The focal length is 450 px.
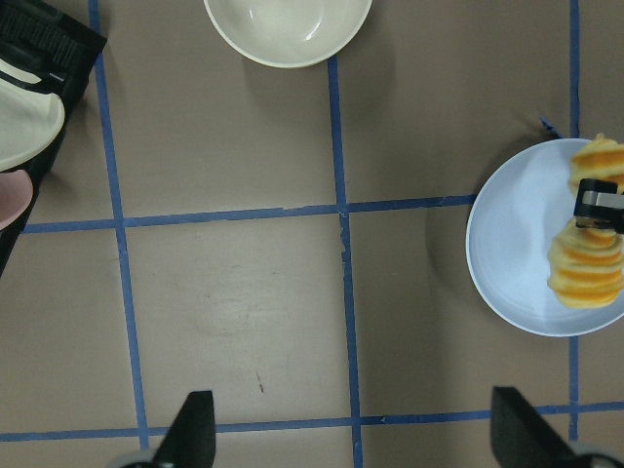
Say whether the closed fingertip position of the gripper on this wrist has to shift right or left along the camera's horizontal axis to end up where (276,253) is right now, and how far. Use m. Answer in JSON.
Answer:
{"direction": "left", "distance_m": 0.054}

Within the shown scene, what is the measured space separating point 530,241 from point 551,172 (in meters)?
0.074

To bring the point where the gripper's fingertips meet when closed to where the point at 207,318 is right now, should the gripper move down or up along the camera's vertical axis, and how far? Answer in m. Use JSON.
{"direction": "down", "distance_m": 0.033}

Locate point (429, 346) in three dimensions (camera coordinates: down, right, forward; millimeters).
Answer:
(121, 126, 496)

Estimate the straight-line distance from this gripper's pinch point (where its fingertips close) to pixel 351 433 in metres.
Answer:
0.387

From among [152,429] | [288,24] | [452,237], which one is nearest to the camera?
[288,24]

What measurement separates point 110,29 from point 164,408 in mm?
410

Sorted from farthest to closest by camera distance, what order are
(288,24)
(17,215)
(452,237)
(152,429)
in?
(152,429), (452,237), (288,24), (17,215)

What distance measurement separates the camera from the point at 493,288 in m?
0.475

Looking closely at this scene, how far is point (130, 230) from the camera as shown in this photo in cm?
48.6

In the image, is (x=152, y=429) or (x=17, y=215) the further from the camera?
(x=152, y=429)

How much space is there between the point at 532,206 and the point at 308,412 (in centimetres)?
33.0

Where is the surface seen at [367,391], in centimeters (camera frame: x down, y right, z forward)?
(17.3, 5.8, 50.3)

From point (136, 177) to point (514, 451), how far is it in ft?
1.460

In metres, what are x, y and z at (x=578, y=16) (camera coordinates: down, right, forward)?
(-0.220, 0.264, 0.450)

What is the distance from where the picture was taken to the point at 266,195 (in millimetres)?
479

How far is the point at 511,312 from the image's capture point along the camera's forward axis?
47.2cm

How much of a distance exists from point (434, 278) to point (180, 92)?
33.1 cm

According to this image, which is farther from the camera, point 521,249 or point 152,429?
point 152,429

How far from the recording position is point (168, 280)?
0.492m

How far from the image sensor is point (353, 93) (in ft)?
1.522

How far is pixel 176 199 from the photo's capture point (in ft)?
1.578

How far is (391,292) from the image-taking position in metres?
0.489

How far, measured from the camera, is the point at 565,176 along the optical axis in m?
0.467

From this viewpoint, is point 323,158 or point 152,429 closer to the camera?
point 323,158

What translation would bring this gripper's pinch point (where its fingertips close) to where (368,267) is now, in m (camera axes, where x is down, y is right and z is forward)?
(-0.023, 0.045, 0.326)

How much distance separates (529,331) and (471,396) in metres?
0.101
